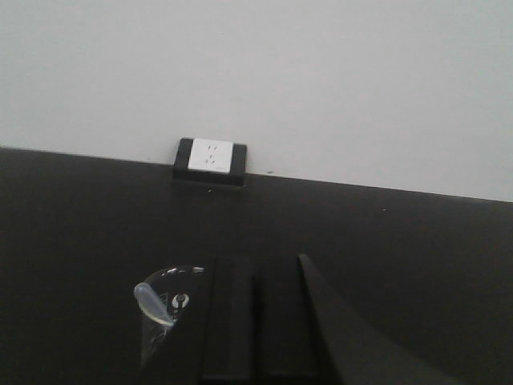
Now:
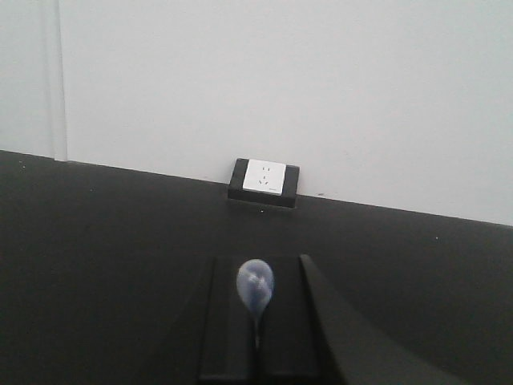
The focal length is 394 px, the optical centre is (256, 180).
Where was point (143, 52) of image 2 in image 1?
[71, 22]
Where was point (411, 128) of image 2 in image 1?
[357, 102]
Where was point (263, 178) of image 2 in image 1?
[209, 157]
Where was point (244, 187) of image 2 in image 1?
[190, 167]
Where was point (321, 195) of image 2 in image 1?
[270, 173]
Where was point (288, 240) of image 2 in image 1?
[237, 219]
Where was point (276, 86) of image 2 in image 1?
[219, 59]
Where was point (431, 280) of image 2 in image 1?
[379, 250]
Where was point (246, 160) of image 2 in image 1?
[191, 140]
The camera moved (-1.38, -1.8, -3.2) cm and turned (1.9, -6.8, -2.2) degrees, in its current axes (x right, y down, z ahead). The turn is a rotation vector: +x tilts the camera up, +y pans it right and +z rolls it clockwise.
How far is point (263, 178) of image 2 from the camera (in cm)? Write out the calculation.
In image 1: (209, 157)
Lens distortion: small
Without the rotation = (209, 157) rotated by (-1.9, 6.8, 2.2) degrees = (257, 169)
Disparity in y = 169 - 178 = -9 px, too small to triangulate
Estimated depth ≈ 86.2 cm
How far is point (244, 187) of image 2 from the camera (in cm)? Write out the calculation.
In image 1: (190, 167)
Lens distortion: small
Without the rotation = (190, 167) rotated by (-1.9, 6.8, 2.2) degrees = (238, 179)
Disparity in y = 179 - 187 = -8 px, too small to triangulate
Estimated depth ≈ 84.6 cm
